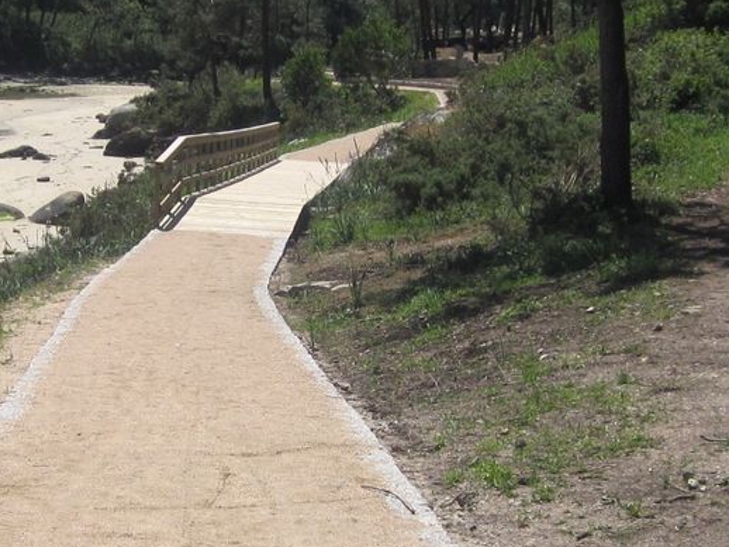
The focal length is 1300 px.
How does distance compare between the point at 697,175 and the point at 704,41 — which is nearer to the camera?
the point at 697,175

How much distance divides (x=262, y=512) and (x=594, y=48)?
68.2 ft

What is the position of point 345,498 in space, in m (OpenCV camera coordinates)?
(-0.10, 1.21, 6.99)

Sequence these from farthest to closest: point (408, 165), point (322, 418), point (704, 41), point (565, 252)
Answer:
point (704, 41) → point (408, 165) → point (565, 252) → point (322, 418)

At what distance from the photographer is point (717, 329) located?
9.16 meters

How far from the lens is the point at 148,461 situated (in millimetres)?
7547

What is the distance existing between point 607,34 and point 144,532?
904 centimetres

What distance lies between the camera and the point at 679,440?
7113 mm

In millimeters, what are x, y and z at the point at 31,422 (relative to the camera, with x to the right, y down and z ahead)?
(-2159, 967, 8268)

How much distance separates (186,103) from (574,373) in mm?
41970

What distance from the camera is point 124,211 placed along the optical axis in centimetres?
2113

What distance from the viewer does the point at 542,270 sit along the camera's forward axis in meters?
12.2

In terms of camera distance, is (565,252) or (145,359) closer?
(145,359)

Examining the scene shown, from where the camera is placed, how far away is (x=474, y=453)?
7.85 metres

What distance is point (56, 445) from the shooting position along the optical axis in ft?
25.5

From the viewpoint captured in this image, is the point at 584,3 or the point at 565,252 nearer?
the point at 565,252

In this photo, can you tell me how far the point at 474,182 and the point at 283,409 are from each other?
9.83 meters

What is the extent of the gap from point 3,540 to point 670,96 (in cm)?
1697

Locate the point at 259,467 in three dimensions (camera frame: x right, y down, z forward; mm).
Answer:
(-613, 1136, 7546)

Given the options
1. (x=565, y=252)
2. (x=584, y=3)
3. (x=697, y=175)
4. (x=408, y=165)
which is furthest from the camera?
(x=584, y=3)

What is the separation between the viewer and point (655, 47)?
2402 cm

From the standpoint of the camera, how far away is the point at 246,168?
26.8 meters

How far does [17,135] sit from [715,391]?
158ft
